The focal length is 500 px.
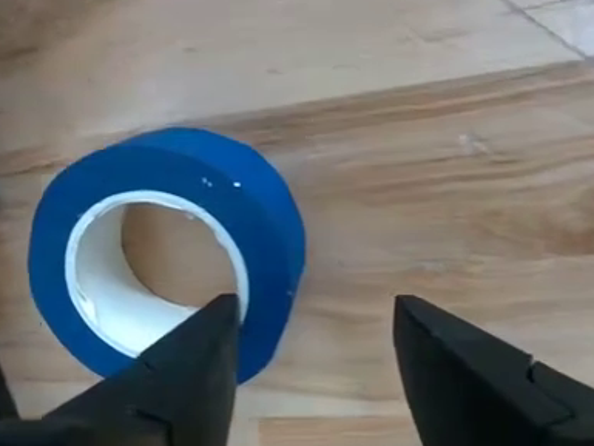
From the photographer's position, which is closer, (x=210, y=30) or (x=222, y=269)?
(x=210, y=30)

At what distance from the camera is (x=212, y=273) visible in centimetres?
13.6

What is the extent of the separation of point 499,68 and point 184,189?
2.83 inches

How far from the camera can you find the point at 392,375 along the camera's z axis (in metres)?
0.140

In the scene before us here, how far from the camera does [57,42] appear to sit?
119 millimetres

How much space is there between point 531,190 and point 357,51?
0.051 meters

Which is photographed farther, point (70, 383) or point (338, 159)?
point (70, 383)

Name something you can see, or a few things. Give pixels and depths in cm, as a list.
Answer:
- blue tape roll (168,267): 13.7 cm

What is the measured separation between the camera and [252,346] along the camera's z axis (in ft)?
0.371

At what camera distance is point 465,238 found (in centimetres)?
12.4

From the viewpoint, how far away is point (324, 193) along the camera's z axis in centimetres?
12.4

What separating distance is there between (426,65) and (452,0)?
0.044 feet

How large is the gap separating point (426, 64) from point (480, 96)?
0.045 ft

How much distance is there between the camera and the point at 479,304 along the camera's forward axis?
13.0cm

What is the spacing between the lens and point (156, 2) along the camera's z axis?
0.370 feet

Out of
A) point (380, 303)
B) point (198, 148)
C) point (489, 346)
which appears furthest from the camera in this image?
point (380, 303)

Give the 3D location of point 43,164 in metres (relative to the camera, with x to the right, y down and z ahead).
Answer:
(-0.068, -0.016, 0.130)

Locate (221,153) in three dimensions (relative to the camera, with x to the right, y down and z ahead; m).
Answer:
(-0.017, -0.015, 0.111)
